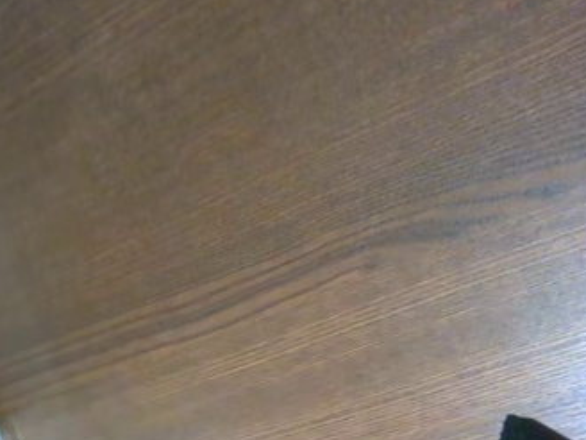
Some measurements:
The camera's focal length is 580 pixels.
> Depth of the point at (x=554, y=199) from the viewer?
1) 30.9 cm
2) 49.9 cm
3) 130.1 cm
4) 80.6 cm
1) 30.9 cm
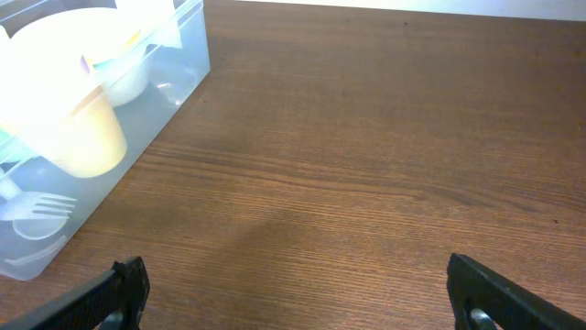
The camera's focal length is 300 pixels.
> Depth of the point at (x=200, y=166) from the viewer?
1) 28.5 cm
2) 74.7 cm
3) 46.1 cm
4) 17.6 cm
1) 28.5 cm
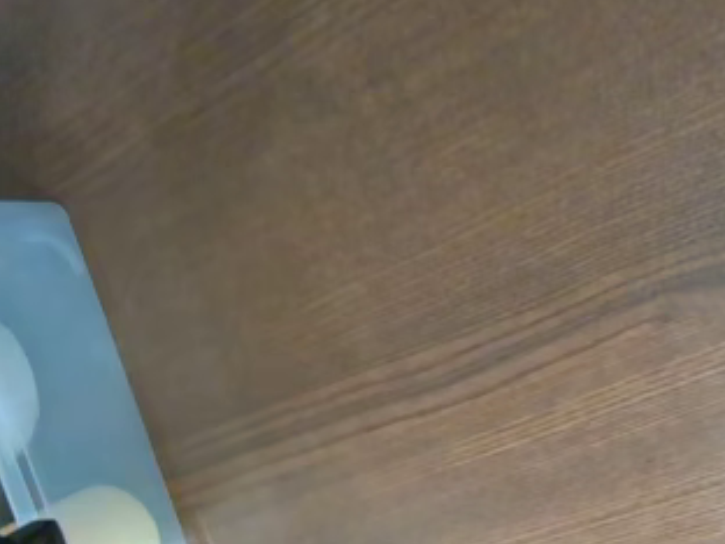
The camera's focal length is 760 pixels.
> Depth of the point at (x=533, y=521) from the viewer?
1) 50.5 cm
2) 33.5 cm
2) 33.5 cm
